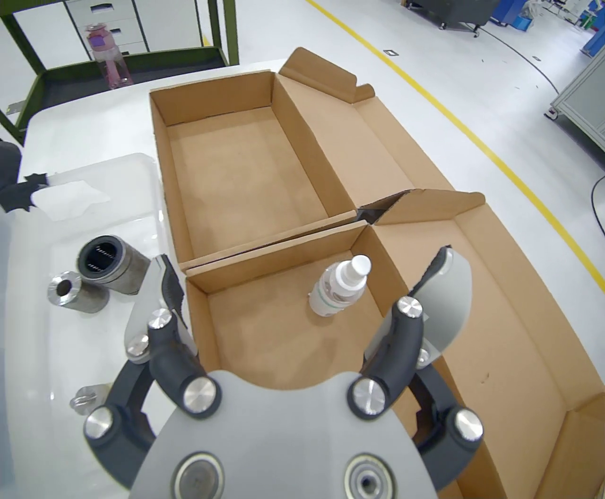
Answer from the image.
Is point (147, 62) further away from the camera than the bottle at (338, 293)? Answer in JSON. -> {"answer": true}
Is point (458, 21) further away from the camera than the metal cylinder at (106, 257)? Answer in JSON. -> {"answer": true}
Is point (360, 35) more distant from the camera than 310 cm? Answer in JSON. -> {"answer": false}
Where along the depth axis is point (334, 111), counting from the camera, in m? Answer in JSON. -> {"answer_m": 0.425}
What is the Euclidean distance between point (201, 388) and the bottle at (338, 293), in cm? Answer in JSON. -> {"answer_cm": 15.0}
